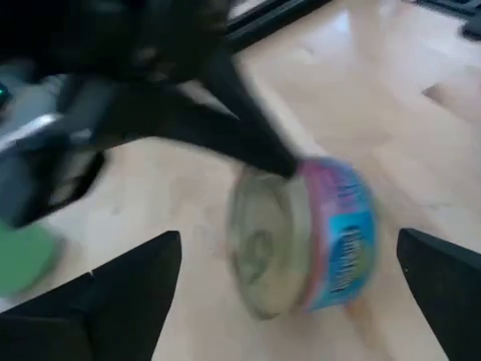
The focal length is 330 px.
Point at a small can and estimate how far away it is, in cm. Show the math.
Location: (307, 236)
Edges: (293, 177), (313, 310)
Apparent span = √((313 − 293)² + (310 − 177)²) = 134 px
Actual span ≈ 5.6 cm
Distance from the camera = focal length × actual span ÷ apparent span = 330 × 5.6 ÷ 134 = 13.8 cm
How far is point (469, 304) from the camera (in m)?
0.076
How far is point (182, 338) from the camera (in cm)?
20.5
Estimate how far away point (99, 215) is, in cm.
32.8
